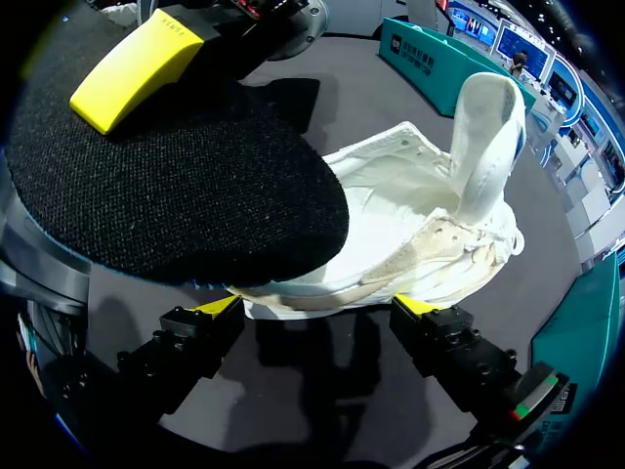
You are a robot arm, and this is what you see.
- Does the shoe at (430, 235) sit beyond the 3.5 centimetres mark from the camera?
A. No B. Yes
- B.
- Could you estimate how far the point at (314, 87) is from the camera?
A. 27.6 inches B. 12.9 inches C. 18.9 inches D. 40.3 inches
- B.
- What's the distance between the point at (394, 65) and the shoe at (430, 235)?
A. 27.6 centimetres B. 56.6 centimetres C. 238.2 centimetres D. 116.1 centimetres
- B.
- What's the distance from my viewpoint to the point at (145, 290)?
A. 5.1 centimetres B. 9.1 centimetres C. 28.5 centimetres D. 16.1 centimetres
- D.
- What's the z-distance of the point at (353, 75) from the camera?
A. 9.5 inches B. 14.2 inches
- B.
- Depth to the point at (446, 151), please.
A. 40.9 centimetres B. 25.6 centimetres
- B.
